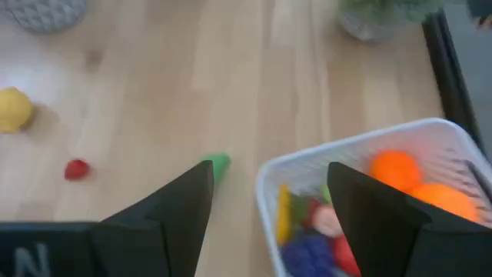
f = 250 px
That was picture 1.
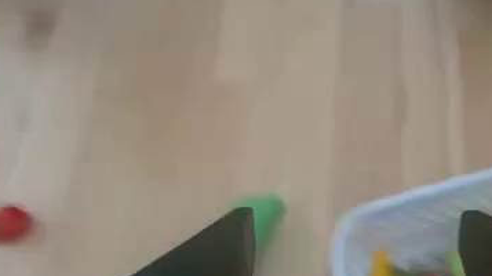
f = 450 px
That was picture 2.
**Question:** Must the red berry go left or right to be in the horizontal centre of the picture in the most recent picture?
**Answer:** Right.

